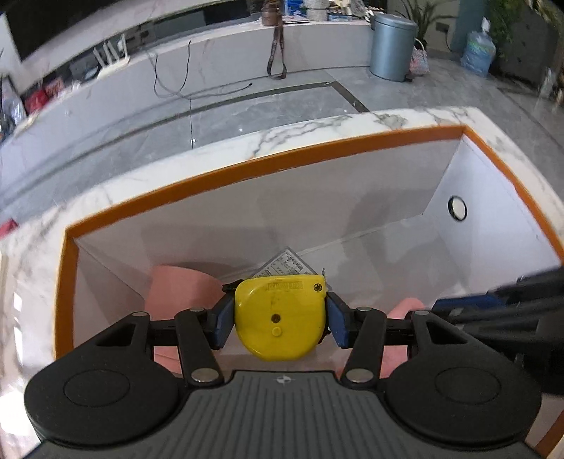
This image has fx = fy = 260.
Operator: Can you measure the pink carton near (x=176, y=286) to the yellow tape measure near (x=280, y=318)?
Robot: 7.7 cm.
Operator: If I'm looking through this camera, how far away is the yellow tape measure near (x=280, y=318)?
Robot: 13.2 cm.
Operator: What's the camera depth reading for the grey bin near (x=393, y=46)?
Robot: 108.0 cm.
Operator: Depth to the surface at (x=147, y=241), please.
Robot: 15.3 cm.
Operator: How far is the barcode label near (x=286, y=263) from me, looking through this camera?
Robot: 17.6 cm.
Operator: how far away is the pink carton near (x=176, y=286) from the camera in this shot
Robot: 16.4 cm.
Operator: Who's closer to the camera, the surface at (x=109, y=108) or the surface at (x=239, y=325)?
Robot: The surface at (x=239, y=325).
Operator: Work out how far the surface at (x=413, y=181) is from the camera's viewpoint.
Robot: 19.6 cm.
